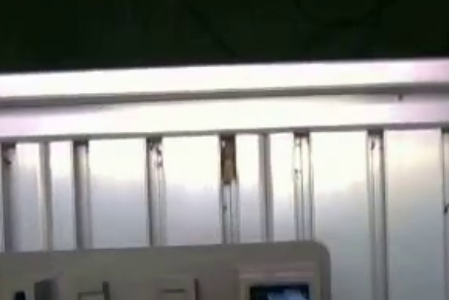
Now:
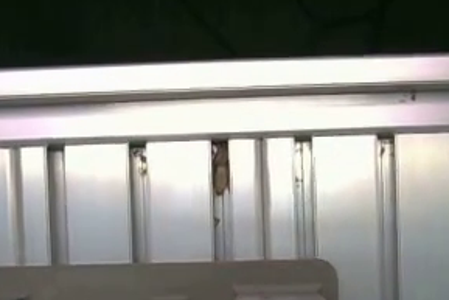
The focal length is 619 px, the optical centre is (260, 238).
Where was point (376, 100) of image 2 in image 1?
[368, 99]
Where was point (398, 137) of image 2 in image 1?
[387, 133]
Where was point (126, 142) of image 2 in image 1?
[144, 137]
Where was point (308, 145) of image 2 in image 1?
[306, 140]
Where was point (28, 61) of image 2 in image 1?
[36, 62]
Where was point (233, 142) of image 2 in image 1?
[240, 137]
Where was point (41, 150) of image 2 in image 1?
[67, 144]
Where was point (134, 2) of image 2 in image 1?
[138, 5]
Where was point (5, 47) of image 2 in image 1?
[13, 48]
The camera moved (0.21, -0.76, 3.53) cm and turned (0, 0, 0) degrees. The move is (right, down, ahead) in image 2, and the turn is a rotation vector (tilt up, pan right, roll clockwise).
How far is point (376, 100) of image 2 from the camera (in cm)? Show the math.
In image 1: (368, 99)
Lens distortion: small
Without the rotation = (368, 99) rotated by (0, 0, 0) degrees = (368, 99)
Parallax in x = 368 − 376 = -8 px, too small to triangulate
Estimated depth ≈ 29.6 cm
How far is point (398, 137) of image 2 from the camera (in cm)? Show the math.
In image 1: (387, 133)
Lens distortion: small
Without the rotation = (387, 133) rotated by (0, 0, 0) degrees = (387, 133)
Parallax in x = 387 − 398 = -11 px
Pixels from centre = 387 − 260 = 127 px
Depth = (focal length × move right − pixels from centre × move ahead) ÷ parallax = (619 × 0.21 − 127 × 3.53) ÷ (-11) = (129.99 − 448.31) ÷ (-11) = -318.32 ÷ (-11) = 28.9 cm
